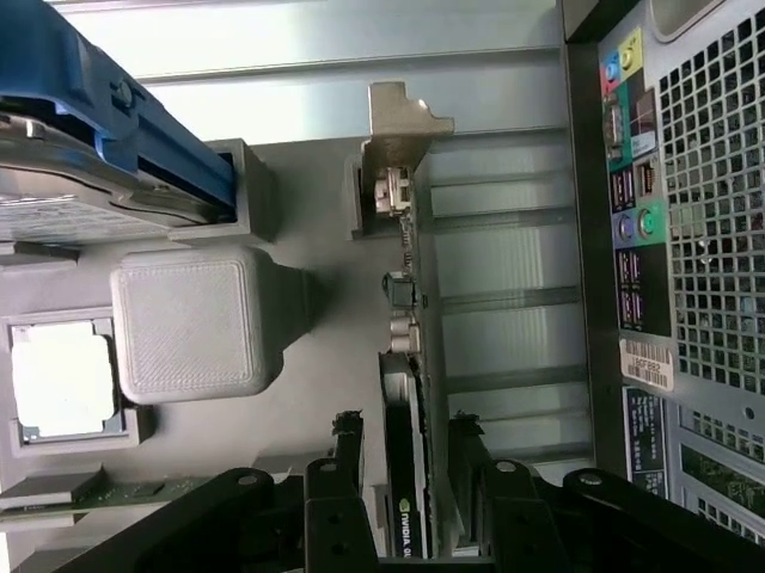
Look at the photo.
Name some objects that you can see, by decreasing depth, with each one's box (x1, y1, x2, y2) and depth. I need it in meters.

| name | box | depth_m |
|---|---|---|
| green circuit board | [0, 478, 209, 523] | 0.211 |
| green circuit board | [681, 445, 765, 518] | 0.168 |

